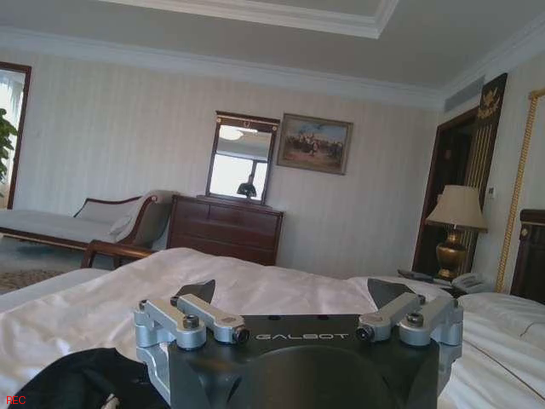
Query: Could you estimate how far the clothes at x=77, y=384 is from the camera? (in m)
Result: 0.57m
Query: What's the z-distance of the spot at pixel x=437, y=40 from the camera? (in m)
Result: 2.66m
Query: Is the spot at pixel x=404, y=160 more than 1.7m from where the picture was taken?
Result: yes
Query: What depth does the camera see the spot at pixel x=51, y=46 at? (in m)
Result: 3.77m
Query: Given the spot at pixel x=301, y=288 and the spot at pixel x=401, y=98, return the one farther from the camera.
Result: the spot at pixel x=401, y=98
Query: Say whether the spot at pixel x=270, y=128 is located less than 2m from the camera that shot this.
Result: no
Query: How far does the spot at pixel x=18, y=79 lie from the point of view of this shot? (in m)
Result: 3.83m
